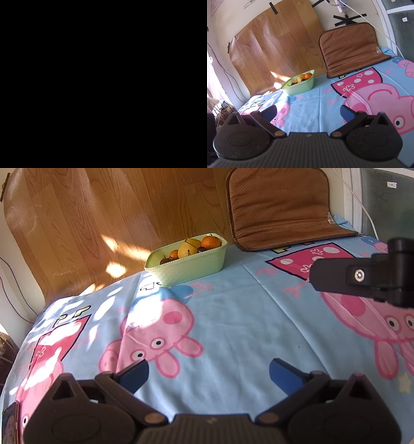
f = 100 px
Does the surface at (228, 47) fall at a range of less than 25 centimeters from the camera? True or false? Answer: false
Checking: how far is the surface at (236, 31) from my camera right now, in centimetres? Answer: 54.0
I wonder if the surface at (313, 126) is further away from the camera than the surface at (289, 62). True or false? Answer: false
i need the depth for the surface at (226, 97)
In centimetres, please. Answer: 66.0
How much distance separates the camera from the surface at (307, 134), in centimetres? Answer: 5.6
